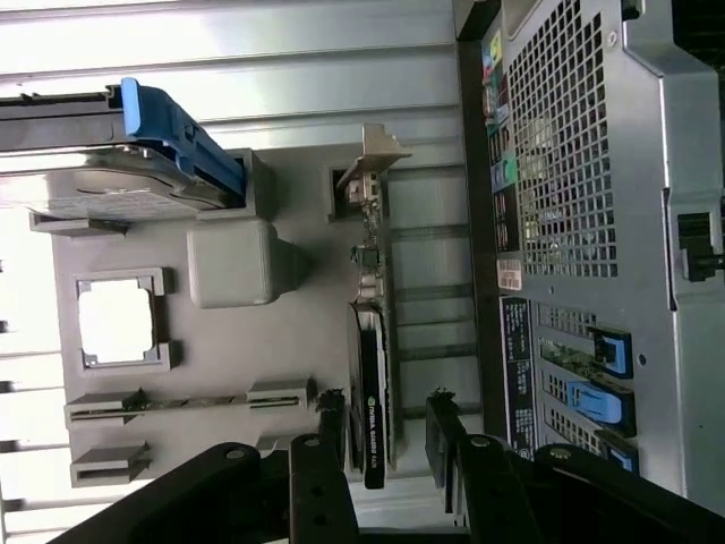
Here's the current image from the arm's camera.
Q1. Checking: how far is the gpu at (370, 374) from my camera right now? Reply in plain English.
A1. From the lens, the gpu at (370, 374) is about 21.5 centimetres away.

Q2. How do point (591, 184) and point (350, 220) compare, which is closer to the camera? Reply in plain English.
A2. In the depth comparison of point (591, 184) and point (350, 220), the closer one is point (591, 184).

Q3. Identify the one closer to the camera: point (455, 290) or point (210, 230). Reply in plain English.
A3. Out of point (455, 290) and point (210, 230), closest to the camera is point (210, 230).

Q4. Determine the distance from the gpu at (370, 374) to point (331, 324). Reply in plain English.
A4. Point (331, 324) lies at a distance from the gpu at (370, 374) of about 8.1 centimetres.

